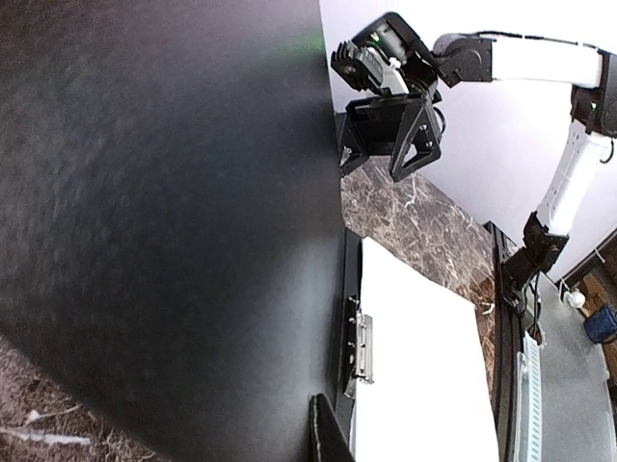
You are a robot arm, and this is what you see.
Give the 3D distance separating pixel x=489, y=397 and pixel x=379, y=241. [meters] Just the number.
Answer: 0.256
Pixel x=342, y=104: more than 0.3 m from the lens or not?
Answer: yes
Distance of pixel x=379, y=241 from the lens, in meters? Just the number.
Answer: 0.443
What distance separates pixel x=489, y=397 from the camera, in meters? Just the number.
Answer: 0.326
